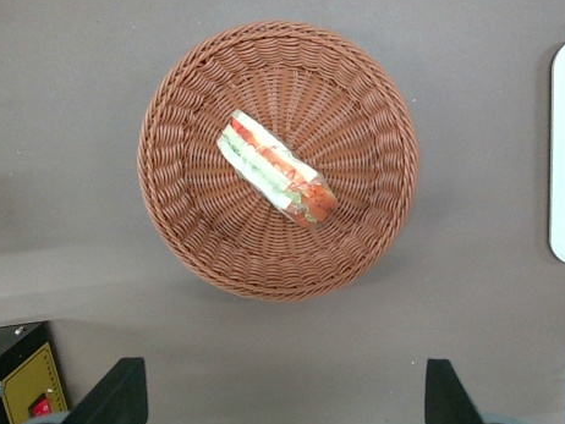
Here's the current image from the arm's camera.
> Tell me how the hand must move, in its own frame, to be at the basket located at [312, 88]. Report lengths in inches.
Right: 0.0 in, up: 5.1 in, forward: 15.3 in
